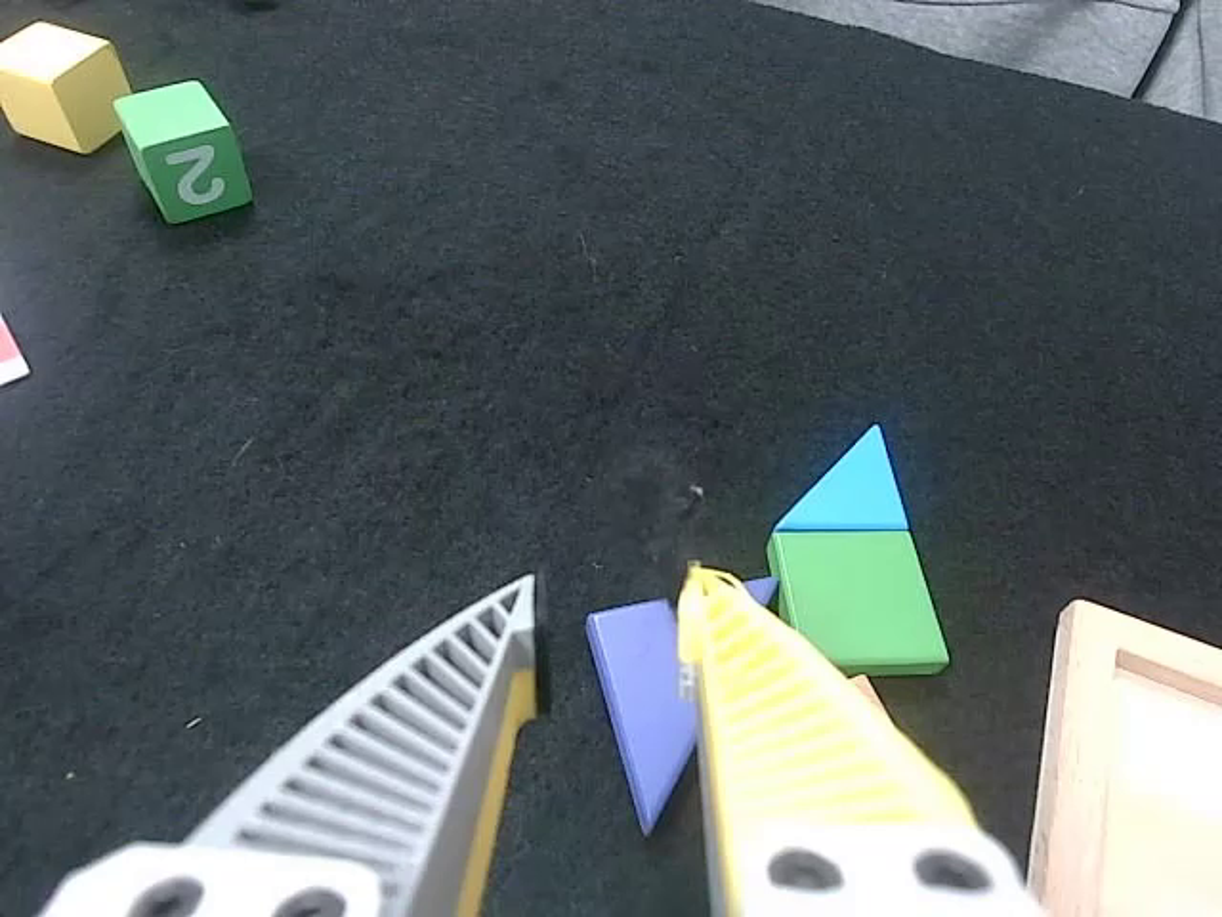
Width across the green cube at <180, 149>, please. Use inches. 1.2 in
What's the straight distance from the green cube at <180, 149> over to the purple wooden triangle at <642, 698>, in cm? It comes to 20.5 cm.
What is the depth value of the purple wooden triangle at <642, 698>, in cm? It's 18.1 cm away.
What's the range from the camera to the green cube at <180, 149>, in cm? The depth is 25.5 cm.
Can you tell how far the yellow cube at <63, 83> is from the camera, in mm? Somewhere near 267 mm.
